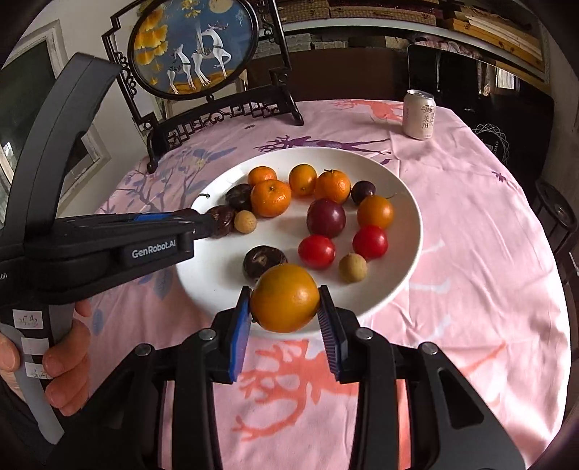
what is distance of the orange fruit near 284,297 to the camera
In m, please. 0.105
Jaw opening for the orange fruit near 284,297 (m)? 0.037
